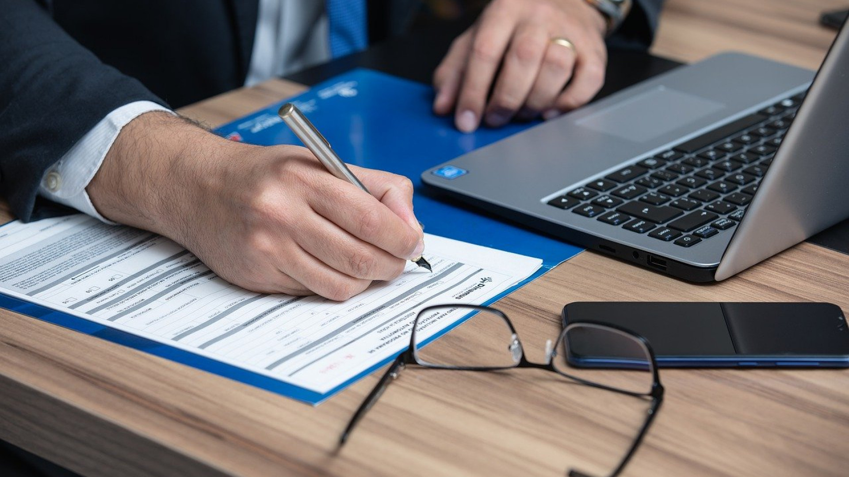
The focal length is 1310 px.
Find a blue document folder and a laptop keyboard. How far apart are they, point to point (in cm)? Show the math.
Blue document folder: at (402, 148), depth ≈ 88.8 cm
Laptop keyboard: at (689, 182), depth ≈ 78.0 cm
Offset across the image ≈ 17.6 cm
Depth offset = 88.8 - 78.0 = 10.8 cm
Straight-line distance = √(offset across the image² + depth offset²) = √(17.6² + 10.8²) = 20.6 cm
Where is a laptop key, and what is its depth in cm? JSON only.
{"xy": [719, 133], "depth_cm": 85.5}
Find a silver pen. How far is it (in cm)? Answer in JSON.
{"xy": [324, 152], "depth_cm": 68.9}
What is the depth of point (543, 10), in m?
0.963
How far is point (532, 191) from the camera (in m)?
0.789
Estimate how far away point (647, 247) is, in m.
0.718
